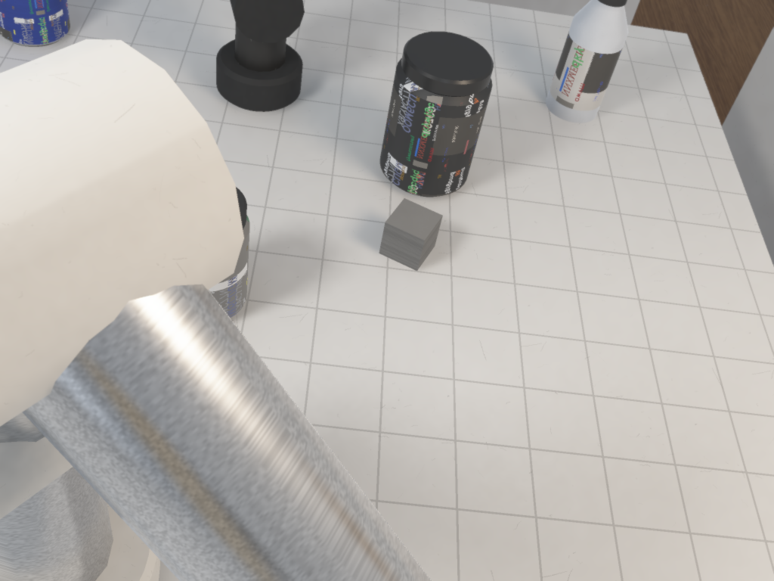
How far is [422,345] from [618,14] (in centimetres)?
37.8

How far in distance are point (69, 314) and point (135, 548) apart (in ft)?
0.95

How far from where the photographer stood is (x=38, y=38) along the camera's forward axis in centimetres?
82.7

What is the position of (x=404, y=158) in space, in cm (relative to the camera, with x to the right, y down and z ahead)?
(1.4, -11.1, 74.3)

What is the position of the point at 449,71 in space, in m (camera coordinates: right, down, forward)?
(0.049, -0.171, 0.691)

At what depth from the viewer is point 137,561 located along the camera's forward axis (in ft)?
1.57

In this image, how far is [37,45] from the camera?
0.83 m

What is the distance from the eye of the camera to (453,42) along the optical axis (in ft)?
2.36

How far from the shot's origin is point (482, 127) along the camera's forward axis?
0.85m

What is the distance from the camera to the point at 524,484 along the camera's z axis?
1.933 ft

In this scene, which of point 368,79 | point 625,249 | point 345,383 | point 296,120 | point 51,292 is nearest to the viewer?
point 51,292

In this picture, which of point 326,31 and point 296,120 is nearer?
point 296,120

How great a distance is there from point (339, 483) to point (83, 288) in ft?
0.37

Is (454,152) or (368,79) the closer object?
(454,152)

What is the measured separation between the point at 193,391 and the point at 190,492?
0.104ft

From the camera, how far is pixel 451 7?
3.279ft

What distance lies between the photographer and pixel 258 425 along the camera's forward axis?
274 mm
